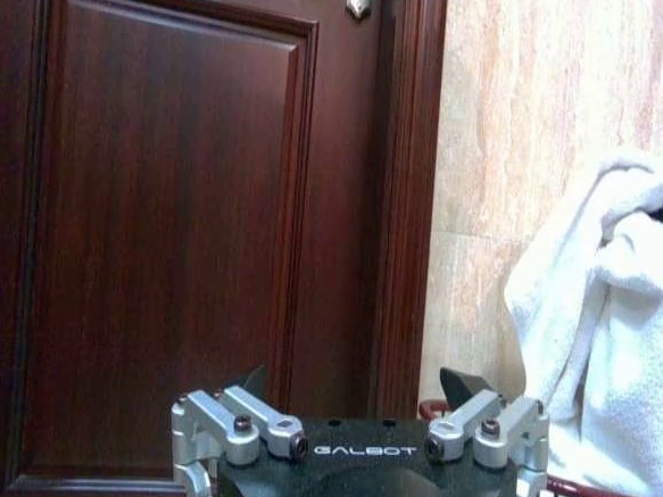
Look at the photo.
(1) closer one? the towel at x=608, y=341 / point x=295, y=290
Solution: towel at x=608, y=341
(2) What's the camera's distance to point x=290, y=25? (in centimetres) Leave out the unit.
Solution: 63.0
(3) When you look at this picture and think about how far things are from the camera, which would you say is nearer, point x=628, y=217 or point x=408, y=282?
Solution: point x=628, y=217
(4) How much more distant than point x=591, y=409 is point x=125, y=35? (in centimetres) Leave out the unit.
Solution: 16.1
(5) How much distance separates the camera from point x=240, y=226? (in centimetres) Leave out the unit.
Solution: 62.3
